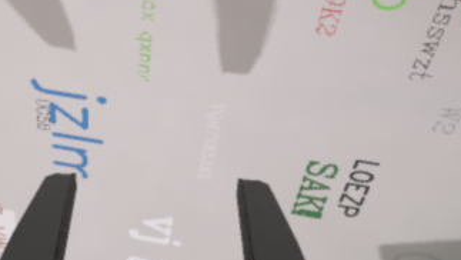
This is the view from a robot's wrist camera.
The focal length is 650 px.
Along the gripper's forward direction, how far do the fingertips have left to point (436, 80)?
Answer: 1.9 centimeters
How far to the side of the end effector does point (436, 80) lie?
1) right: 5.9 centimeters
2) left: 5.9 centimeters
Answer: 1)
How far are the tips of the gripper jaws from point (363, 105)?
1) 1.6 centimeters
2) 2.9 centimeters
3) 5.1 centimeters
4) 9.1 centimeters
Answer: 3)
